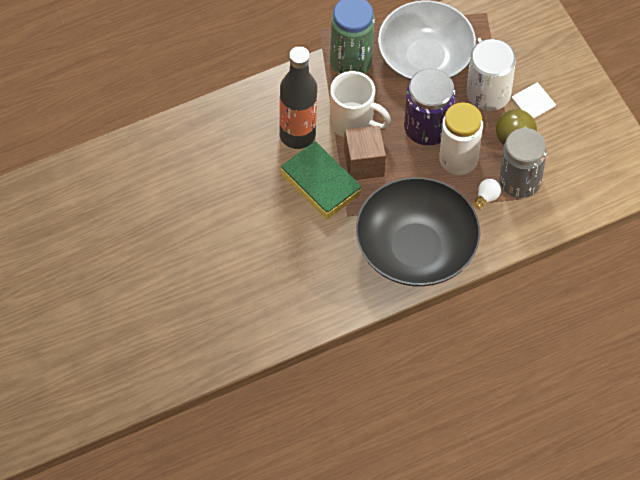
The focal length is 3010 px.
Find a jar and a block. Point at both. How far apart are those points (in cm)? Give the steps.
Jar: pixel (461, 138), depth ≈ 478.9 cm
Block: pixel (364, 152), depth ≈ 482.7 cm
Difference in the image plane ≈ 15.5 cm
Depth difference = 482.7 − 478.9 = 3.8 cm
Total distance = √(difference in the image plane² + depth difference²) = √(15.5² + 3.8²) = 16.0 cm
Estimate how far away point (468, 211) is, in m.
4.805
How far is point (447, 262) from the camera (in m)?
4.793
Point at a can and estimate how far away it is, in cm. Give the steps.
Location: (490, 74)
Edges: (468, 72), (513, 77)
Apparent size = √((513 − 468)² + (77 − 72)²) = 45 px
True size ≈ 7.3 cm
Depth = focal length × true size ÷ apparent size = 3010 × 7.3 ÷ 45 = 488.3 cm
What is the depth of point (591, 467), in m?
5.652
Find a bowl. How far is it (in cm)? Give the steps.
Location: (417, 231)
Edges: (356, 232), (479, 232)
Apparent size = 479 − 356 = 123 px
True size ≈ 19.6 cm
Depth = focal length × true size ÷ apparent size = 3010 × 19.6 ÷ 123 = 479.6 cm
